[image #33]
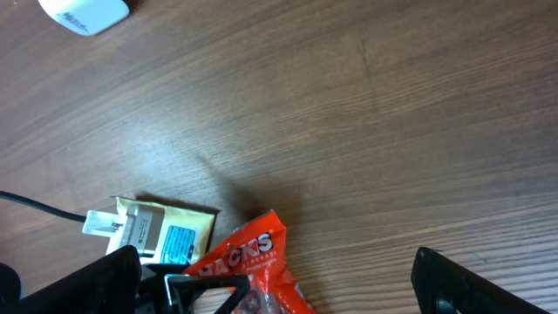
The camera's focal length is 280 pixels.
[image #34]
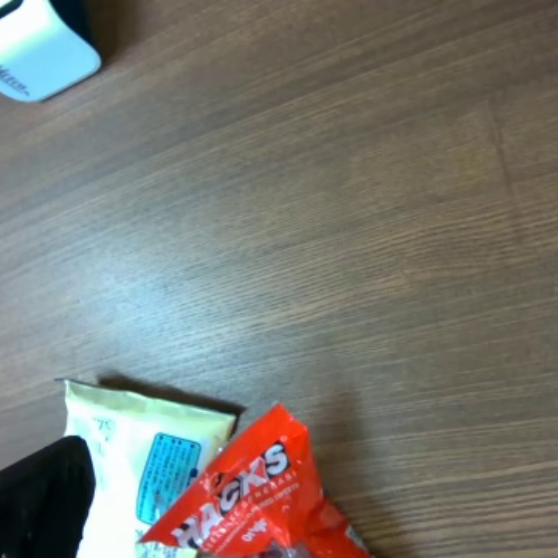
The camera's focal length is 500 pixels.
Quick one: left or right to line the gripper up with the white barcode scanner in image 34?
left
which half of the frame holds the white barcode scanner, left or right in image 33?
left
